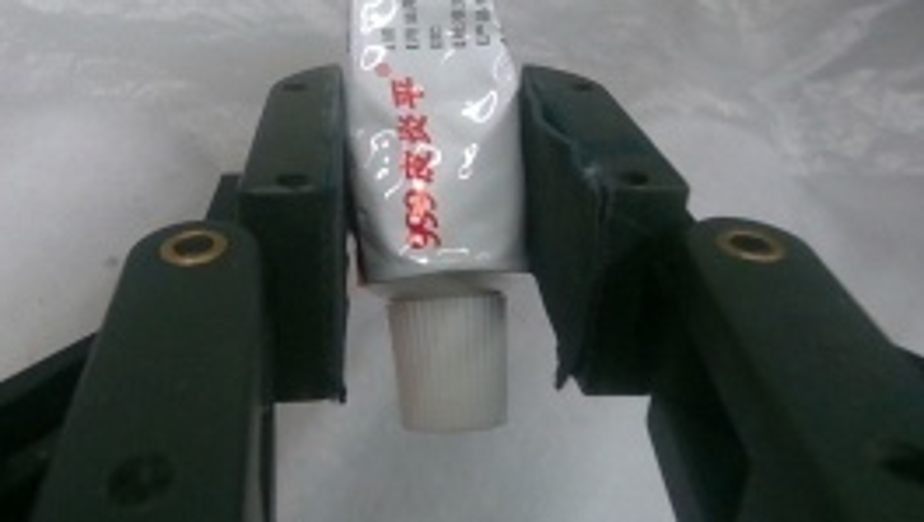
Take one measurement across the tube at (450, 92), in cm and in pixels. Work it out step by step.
Actual size: about 2.0 cm
Edge pixels: (349, 99), (517, 89)
Size in pixels = sqrt((517 - 349)^2 + (99 - 89)^2) = 168 px
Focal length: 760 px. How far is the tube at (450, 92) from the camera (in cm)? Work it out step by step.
Depth = focal length * actual size / size in pixels = 760 * 2.0 / 168 = 9.0 cm
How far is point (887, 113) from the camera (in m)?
0.197
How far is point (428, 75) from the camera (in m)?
0.087
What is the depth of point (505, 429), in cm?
14.7
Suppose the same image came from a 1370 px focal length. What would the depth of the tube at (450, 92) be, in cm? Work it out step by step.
Depth = focal length * actual size / size in pixels = 1370 * 2.0 / 168 = 16.3 cm
